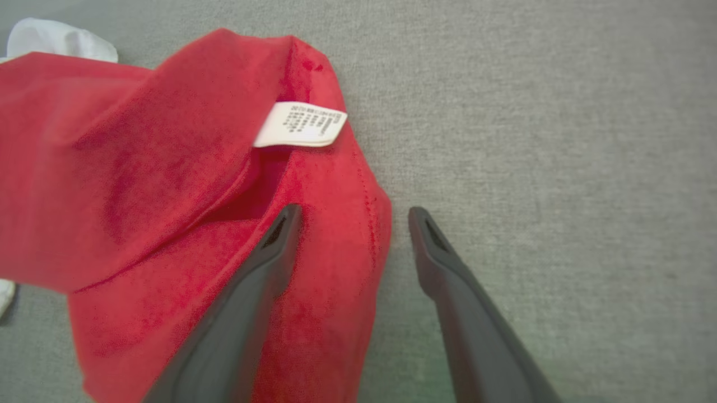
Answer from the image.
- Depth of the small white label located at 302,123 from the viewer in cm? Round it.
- 10 cm
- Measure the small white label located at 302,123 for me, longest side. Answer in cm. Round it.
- 3 cm
